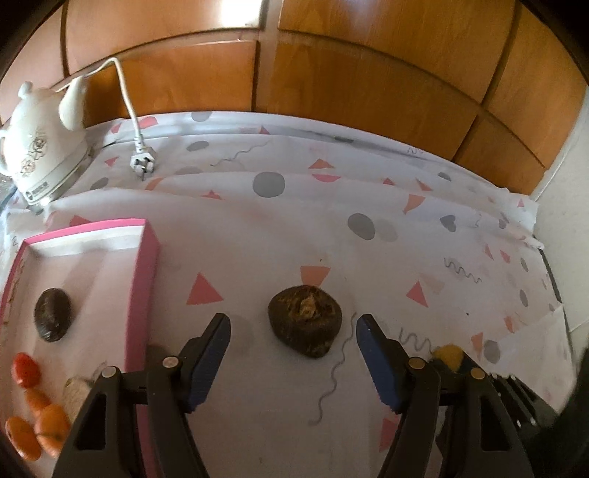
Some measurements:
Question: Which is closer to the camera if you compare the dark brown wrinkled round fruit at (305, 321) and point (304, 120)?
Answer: Closer: the dark brown wrinkled round fruit at (305, 321)

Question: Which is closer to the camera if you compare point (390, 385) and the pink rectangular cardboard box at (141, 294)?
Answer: Closer: point (390, 385)

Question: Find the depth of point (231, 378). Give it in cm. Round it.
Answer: The camera is 12 centimeters from point (231, 378).

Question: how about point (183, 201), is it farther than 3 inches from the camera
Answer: Yes.

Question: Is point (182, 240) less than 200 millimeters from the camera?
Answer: Yes.

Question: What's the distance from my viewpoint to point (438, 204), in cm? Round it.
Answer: 23 centimeters or so.

